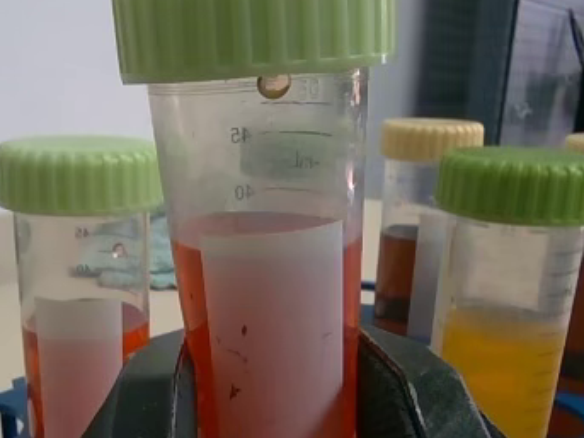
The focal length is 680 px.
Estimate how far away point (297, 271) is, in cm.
8.0
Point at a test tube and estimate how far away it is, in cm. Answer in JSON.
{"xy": [254, 48], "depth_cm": 7.1}
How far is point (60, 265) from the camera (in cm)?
13.3
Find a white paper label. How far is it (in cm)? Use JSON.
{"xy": [273, 287], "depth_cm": 8.1}
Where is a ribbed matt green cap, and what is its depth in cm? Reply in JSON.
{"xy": [58, 172], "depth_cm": 12.5}
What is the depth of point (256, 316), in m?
0.08
